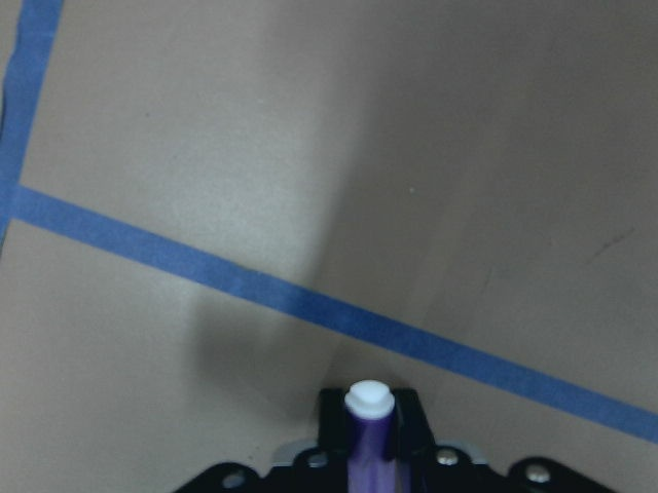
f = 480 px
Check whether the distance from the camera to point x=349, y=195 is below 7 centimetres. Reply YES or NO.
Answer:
NO
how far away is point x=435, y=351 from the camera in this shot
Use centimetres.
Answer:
16.0 centimetres
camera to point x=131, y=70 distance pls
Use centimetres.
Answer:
13.7 centimetres
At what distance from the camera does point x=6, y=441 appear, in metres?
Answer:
0.165 metres
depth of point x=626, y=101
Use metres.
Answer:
0.142 metres
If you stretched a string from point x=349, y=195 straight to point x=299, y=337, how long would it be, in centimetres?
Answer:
4.9 centimetres
